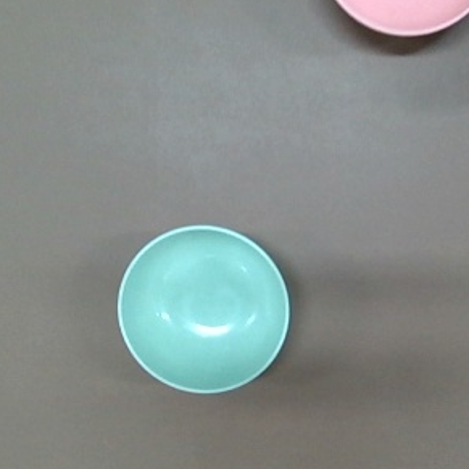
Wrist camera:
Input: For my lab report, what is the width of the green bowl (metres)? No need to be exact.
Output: My estimate is 0.14 m.
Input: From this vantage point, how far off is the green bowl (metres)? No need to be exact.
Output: Depth: 0.54 m.
